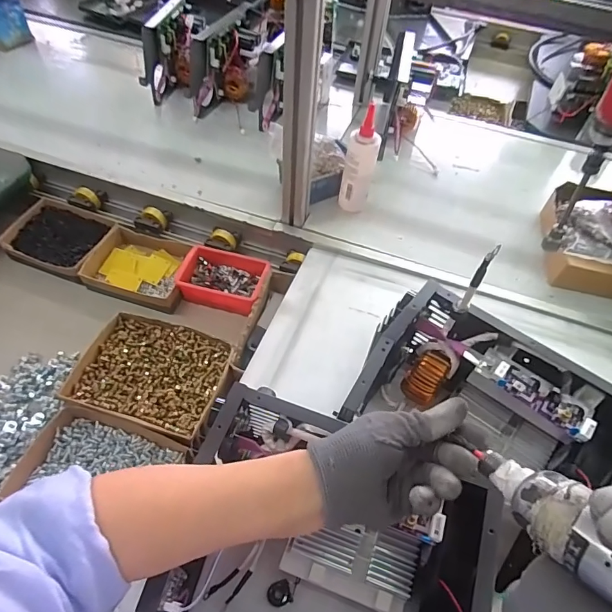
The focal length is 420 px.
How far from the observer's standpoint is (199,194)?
2.683 ft

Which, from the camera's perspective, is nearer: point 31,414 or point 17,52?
point 31,414

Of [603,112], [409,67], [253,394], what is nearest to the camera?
[253,394]

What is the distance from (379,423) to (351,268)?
1.497ft

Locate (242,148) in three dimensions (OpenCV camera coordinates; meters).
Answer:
(-0.131, -0.313, 0.916)

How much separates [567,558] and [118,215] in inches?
36.06

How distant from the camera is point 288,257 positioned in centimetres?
76.4

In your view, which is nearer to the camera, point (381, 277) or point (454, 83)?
point (381, 277)

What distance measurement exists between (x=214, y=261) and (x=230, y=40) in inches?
19.49

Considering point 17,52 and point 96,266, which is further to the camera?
point 17,52

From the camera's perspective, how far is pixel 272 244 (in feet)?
2.700

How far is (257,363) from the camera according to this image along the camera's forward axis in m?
0.602

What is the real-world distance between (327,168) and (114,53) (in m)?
0.838

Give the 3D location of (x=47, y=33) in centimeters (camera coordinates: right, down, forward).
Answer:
(-68.1, -70.1, 121.0)

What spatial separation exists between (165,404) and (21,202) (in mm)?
521

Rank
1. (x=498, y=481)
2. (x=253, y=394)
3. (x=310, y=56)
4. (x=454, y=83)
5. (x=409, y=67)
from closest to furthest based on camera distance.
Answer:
(x=498, y=481) < (x=253, y=394) < (x=310, y=56) < (x=409, y=67) < (x=454, y=83)

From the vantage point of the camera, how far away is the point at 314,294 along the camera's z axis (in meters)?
0.694

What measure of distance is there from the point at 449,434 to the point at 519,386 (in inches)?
6.72

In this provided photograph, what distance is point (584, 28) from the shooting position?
1.495 ft

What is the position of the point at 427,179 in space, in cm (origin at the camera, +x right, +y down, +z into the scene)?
(24.4, -24.5, 89.4)

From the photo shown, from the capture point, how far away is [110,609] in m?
0.270

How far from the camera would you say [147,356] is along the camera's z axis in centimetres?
64.6

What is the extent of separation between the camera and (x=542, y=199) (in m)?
0.864
